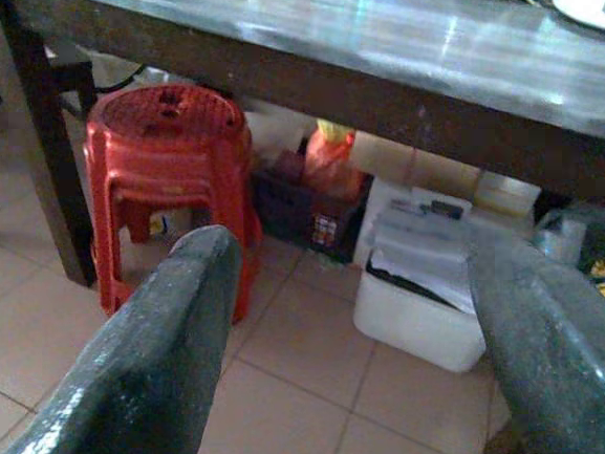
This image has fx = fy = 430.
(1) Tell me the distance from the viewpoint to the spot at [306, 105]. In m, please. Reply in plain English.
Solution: Measured from the camera, the spot at [306, 105] is 0.508 meters away.
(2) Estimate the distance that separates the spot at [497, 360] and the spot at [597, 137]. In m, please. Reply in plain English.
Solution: Between the spot at [497, 360] and the spot at [597, 137], the distance is 0.423 meters.
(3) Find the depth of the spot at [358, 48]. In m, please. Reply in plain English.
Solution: The image puts the spot at [358, 48] at a depth of 0.436 meters.
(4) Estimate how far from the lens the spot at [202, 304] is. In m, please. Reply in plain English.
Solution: The range from the camera to the spot at [202, 304] is 0.072 meters.
